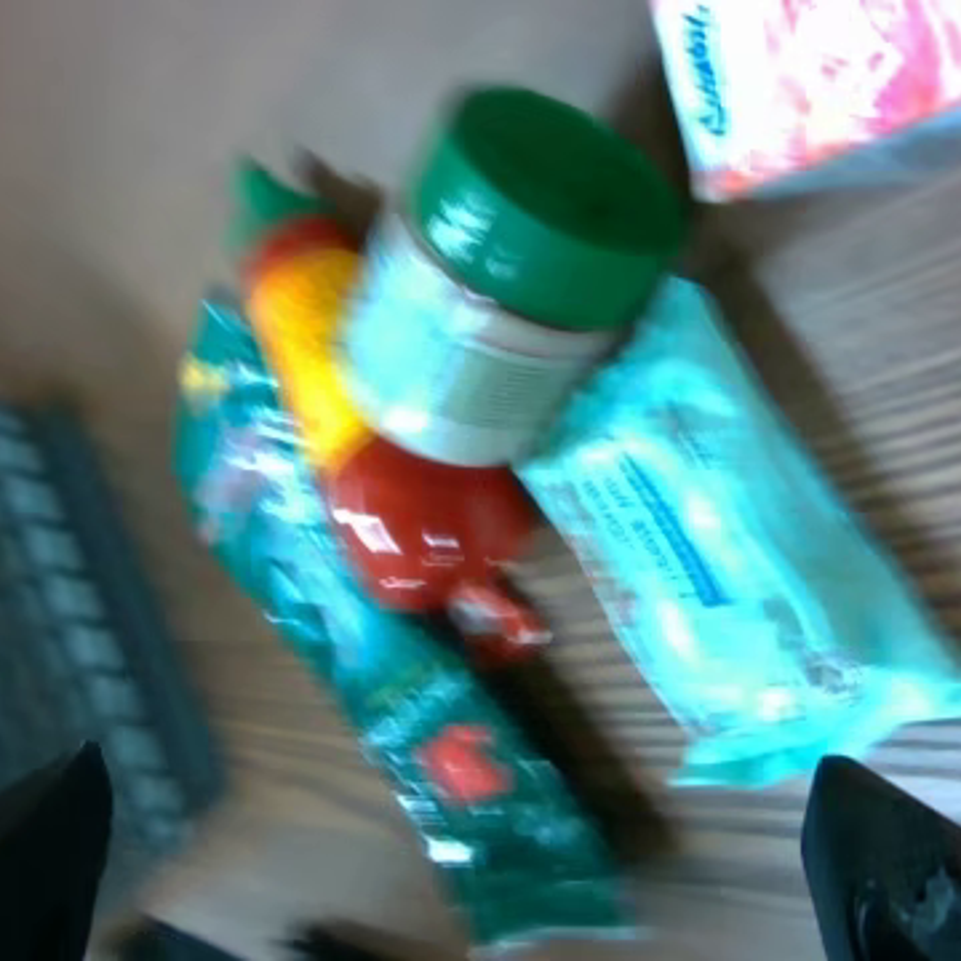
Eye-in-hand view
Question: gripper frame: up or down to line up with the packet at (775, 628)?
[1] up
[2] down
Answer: [2]

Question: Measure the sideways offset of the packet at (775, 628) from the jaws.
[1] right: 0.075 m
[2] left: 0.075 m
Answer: [1]

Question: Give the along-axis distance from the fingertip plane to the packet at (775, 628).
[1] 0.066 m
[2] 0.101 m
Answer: [2]

